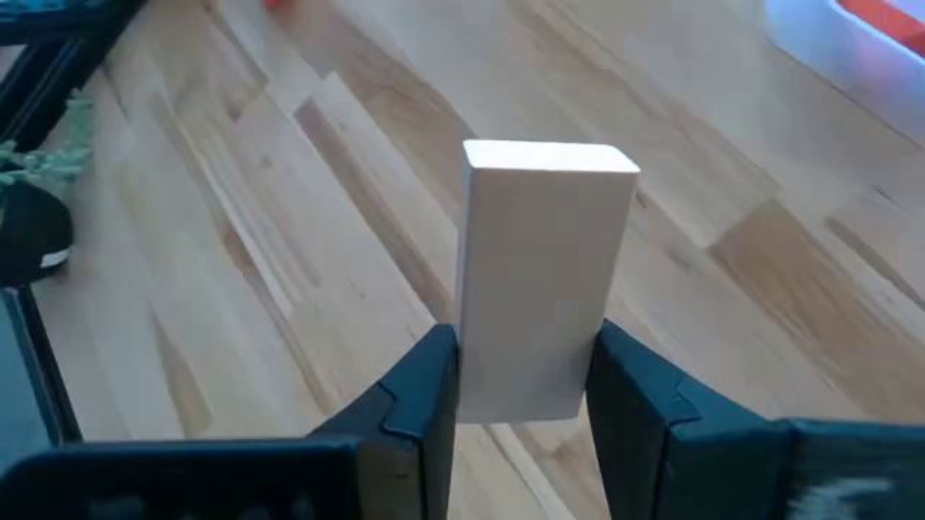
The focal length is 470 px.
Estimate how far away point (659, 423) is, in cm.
6.6
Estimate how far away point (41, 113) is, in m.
0.452
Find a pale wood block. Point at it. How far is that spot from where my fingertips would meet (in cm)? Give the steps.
Where the fingertips would meet: at (515, 341), depth: about 10.9 cm
Pale wood block: at (547, 267), depth: about 9.6 cm
Forward = object depth - fingertip depth = 9.6 - 10.9 = -1.3 cm
Right of the fingertips: about 0.5 cm
Down from the fingertips: about -1.7 cm
Total distance = sqrt(forward^2 + right^2 + down^2) = sqrt((-1.3)^2 + 0.5^2 + (-1.7)^2) = 2.2 cm
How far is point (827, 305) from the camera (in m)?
0.205
